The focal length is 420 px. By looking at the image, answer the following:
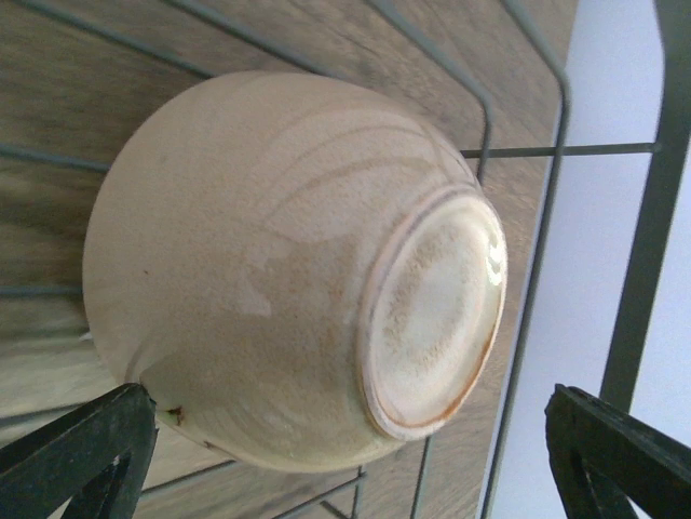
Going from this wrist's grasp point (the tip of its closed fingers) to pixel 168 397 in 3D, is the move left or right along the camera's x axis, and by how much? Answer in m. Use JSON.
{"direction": "left", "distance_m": 0.040}

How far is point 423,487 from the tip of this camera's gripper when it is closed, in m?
0.248

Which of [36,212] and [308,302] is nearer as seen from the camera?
[308,302]

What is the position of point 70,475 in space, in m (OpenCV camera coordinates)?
(-0.044, 0.035, 0.068)

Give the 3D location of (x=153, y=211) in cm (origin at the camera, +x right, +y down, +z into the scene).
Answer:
(-3.9, -1.0, 8.6)

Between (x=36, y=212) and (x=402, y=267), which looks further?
(x=36, y=212)

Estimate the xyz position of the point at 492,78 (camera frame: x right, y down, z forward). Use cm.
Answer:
(9.8, -11.9, 27.4)

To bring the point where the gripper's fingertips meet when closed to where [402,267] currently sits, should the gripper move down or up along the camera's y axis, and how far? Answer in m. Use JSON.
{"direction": "up", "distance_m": 0.033}

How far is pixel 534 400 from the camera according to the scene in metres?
0.415

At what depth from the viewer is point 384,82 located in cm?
19.8

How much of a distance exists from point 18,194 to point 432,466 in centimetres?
30.3

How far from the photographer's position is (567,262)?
402mm

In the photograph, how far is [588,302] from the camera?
0.389 metres

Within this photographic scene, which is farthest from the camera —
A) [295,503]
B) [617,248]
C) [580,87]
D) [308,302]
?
[580,87]

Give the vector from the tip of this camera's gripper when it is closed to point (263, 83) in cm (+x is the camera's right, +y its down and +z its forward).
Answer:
(-2.0, -7.5, 0.2)

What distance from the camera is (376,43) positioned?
0.189 m

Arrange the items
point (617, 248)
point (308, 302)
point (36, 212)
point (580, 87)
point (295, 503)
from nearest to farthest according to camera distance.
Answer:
point (308, 302), point (36, 212), point (295, 503), point (617, 248), point (580, 87)

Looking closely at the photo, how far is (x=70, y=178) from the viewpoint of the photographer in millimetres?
112

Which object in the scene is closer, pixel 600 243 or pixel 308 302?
pixel 308 302

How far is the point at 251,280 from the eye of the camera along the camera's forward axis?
80 millimetres

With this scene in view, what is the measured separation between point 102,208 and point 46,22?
2.05 inches

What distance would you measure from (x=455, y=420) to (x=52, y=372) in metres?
0.280

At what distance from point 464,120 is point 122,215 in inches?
8.69

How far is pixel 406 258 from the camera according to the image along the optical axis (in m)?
0.086

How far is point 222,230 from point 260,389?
32 millimetres

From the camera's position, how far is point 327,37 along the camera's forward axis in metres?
0.168

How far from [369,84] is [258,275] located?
14.1 cm
